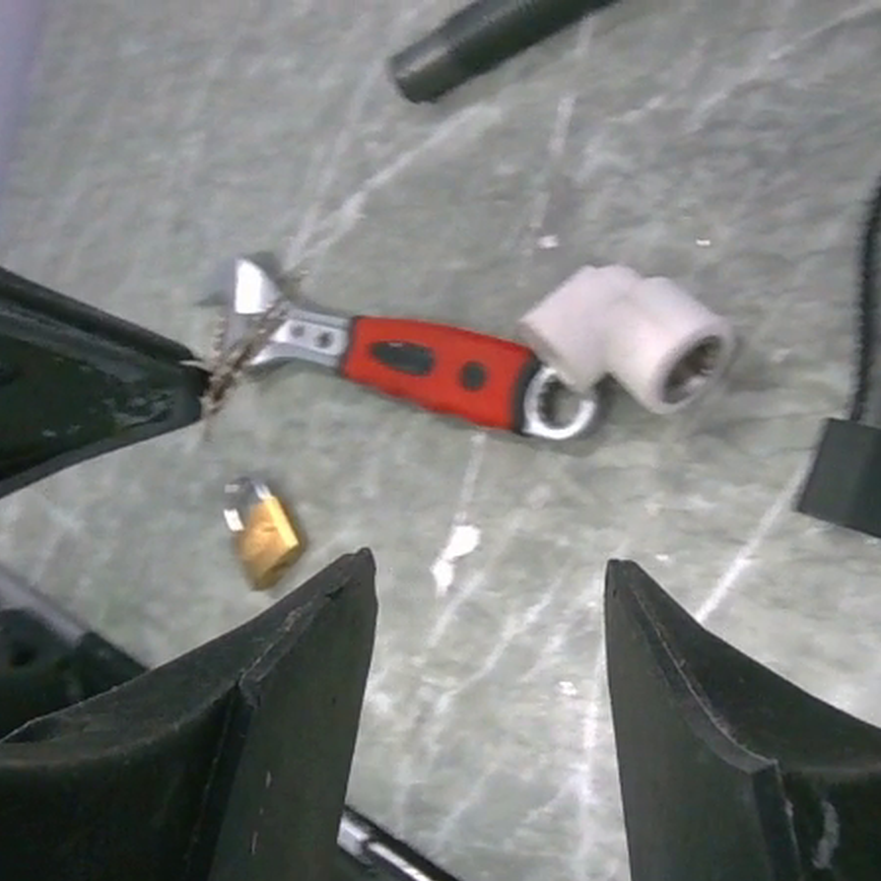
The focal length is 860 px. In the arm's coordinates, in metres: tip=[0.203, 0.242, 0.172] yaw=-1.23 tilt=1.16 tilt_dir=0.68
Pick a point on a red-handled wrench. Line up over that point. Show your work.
Red-handled wrench: at (470, 375)
Spot straight below the gripper: (800, 595)
Error right in the image ~ -0.121 m
Error up in the image ~ 0.089 m
Image right, in the arm's axes = (cos(yaw), sin(yaw)) = (cos(-1.23), sin(-1.23)) = (0.334, -0.942)
Image up, in the arm's axes = (-sin(yaw), cos(yaw)) = (0.942, 0.334)
Move = error right * image right + error up * image up = -0.121 * (0.334, -0.942) + 0.089 * (0.942, 0.334) = (0.043, 0.144) m
New position = tip + move = (0.203, 0.242) + (0.043, 0.144) = (0.246, 0.386) m
Length of the move = sqrt(0.043**2 + 0.144**2) = 0.150 m
Lined up already (within 0.02 m)? 0.150 >= 0.02, so no
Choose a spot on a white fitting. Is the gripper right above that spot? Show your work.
White fitting: at (667, 334)
Spot straight below the gripper: (800, 595)
Error right in the image ~ -0.024 m
Error up in the image ~ 0.082 m
Image right, in the arm's axes = (cos(yaw), sin(yaw)) = (cos(-1.23), sin(-1.23)) = (0.334, -0.942)
Image up, in the arm's axes = (-sin(yaw), cos(yaw)) = (0.942, 0.334)
Move = error right * image right + error up * image up = -0.024 * (0.334, -0.942) + 0.082 * (0.942, 0.334) = (0.069, 0.050) m
New position = tip + move = (0.203, 0.242) + (0.069, 0.050) = (0.272, 0.292) m
Length of the move = sqrt(0.069**2 + 0.050**2) = 0.085 m
Lined up (within 0.02 m)? 0.085 >= 0.02, so no
